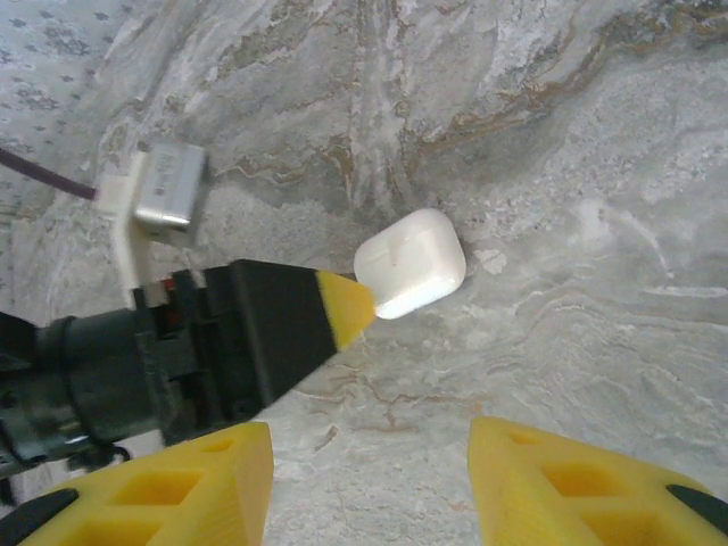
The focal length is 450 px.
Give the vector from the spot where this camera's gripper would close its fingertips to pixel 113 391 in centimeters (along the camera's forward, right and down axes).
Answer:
(5.8, -8.8, 0.5)

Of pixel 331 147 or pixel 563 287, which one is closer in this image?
pixel 563 287

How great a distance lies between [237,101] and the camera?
353mm

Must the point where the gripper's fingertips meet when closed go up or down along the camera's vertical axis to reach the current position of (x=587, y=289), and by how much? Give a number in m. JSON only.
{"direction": "up", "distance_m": 0.029}

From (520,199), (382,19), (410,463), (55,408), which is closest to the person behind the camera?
(55,408)

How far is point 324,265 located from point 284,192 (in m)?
0.066

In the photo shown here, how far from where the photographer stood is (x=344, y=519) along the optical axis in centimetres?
25.8

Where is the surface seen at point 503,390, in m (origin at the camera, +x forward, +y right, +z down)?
(0.203, 0.063, 0.054)

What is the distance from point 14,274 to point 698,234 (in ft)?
3.067

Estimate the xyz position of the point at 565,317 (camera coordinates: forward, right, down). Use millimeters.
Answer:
(188, 85, 19)

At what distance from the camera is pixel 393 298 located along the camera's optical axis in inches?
8.71

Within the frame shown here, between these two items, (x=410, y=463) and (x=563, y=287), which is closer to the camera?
(x=563, y=287)

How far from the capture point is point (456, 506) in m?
0.214

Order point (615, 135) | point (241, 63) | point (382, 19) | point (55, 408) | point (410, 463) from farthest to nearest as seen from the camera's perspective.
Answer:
point (241, 63) → point (382, 19) → point (410, 463) → point (615, 135) → point (55, 408)

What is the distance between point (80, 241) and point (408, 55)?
0.499 meters

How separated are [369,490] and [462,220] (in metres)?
0.158

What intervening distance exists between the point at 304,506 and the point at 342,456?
0.051 meters

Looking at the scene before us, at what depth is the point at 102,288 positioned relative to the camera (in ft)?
1.641

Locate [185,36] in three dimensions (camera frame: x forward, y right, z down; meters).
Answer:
(0.413, -0.169, -0.221)

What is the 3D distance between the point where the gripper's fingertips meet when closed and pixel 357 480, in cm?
18.1

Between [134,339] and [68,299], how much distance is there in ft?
1.696

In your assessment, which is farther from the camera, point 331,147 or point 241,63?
point 241,63

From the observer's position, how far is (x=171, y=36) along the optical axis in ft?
1.421

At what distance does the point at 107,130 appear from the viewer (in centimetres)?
52.1

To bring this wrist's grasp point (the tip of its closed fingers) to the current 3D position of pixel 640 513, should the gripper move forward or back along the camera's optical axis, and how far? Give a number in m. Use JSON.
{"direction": "back", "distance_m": 0.035}

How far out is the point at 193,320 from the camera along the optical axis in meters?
0.154

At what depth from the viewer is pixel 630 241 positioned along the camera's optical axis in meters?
0.174
